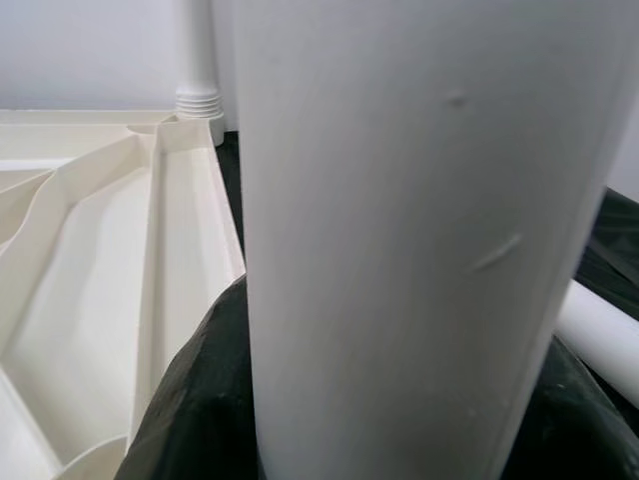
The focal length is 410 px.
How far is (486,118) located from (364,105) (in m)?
0.014

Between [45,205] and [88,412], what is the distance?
8.32 inches

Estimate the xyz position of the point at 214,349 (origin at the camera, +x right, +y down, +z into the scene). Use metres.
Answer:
(-0.017, 0.018, 0.063)

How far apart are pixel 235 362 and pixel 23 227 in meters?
0.312

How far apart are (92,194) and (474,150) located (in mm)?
403

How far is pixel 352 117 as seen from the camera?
4.7cm

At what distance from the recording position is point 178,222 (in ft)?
1.143

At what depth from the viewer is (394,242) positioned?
0.050 m

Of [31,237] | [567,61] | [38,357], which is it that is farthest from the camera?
[31,237]

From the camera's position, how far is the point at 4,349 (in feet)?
0.698

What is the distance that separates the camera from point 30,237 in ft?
0.966

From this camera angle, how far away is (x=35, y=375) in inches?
7.96

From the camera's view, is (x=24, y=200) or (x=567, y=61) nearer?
(x=567, y=61)

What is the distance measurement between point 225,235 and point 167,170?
0.530 feet

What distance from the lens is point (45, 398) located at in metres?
0.191

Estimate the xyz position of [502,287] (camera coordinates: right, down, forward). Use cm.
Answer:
(2.4, 0.7, 5.3)

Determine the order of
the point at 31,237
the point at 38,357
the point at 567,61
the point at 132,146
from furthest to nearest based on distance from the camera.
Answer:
the point at 132,146, the point at 31,237, the point at 38,357, the point at 567,61

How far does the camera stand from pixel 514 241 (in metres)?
0.050

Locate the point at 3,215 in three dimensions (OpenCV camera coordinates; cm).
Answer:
(-25.1, -1.6, 31.9)

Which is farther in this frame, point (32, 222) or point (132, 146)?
point (132, 146)

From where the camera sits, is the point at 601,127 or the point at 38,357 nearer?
the point at 601,127

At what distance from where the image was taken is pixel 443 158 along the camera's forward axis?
4.6 cm

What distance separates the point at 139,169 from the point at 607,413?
0.455 metres
